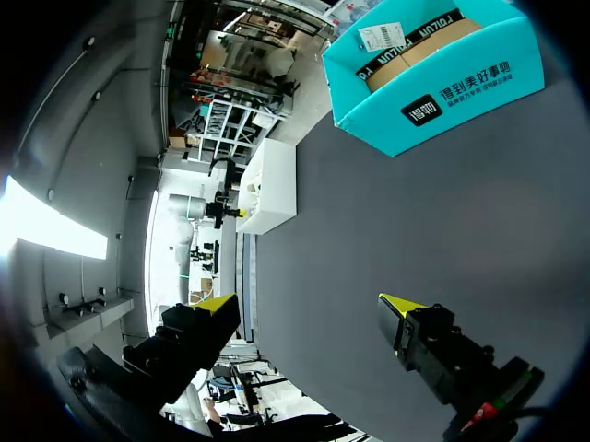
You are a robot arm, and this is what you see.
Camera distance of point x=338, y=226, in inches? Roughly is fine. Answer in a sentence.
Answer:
Along the camera's viewing axis, point x=338, y=226 is 19 inches out.
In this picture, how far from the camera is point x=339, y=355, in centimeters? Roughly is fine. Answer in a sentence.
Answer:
Measured from the camera, point x=339, y=355 is 42 centimeters away.
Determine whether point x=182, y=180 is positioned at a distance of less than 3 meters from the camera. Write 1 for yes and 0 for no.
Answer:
0
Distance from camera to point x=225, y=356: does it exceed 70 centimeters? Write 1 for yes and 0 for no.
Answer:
1
